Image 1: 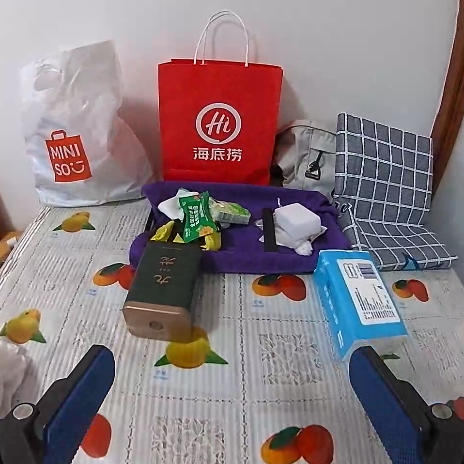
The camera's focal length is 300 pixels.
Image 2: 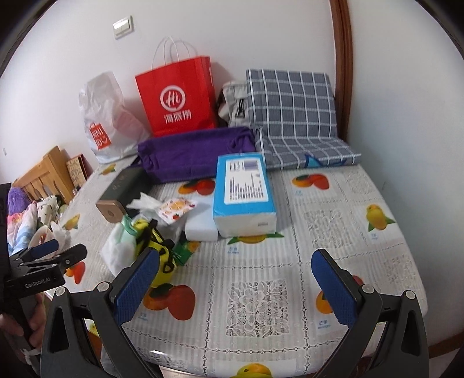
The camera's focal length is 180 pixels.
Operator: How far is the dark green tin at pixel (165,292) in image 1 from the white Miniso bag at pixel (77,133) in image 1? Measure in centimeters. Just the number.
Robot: 32.1
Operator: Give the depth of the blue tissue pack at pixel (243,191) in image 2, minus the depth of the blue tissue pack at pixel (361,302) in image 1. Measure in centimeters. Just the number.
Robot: -8.8
